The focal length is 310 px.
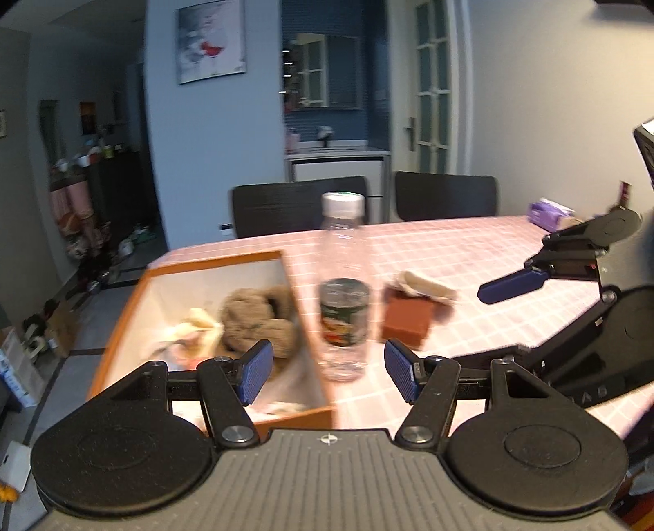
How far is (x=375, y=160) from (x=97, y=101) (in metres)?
2.971

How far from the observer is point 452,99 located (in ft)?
4.248

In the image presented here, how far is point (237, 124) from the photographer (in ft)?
5.719

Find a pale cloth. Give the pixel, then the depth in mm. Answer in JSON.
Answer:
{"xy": [425, 284], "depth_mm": 447}

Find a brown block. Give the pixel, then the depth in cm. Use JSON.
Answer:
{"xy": [409, 319], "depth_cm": 42.1}

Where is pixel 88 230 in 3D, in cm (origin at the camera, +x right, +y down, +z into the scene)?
(-216.8, -39.8, 211.1)

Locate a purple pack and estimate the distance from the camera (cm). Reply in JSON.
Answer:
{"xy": [550, 213], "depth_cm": 83.3}

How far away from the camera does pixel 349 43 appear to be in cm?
214.9

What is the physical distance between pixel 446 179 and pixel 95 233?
9.261 ft

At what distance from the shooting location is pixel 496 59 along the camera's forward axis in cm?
95.7

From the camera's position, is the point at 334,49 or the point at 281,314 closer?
the point at 281,314

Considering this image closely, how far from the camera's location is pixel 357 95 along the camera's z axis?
7.834 feet

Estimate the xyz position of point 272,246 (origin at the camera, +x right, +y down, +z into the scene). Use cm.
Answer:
(-14.0, -6.8, 75.4)

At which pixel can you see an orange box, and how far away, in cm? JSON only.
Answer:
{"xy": [131, 313], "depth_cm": 32.0}

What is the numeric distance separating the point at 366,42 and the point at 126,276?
9.487 ft

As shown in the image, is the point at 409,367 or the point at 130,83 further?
the point at 130,83

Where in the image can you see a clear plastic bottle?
[343,286]

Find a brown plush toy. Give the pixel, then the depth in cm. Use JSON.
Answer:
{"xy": [258, 319], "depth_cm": 34.8}

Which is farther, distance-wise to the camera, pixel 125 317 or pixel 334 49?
pixel 334 49

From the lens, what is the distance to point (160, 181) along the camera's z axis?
1.780 meters

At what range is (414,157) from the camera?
82.02 inches

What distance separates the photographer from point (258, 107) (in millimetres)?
1726

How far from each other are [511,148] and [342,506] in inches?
55.10
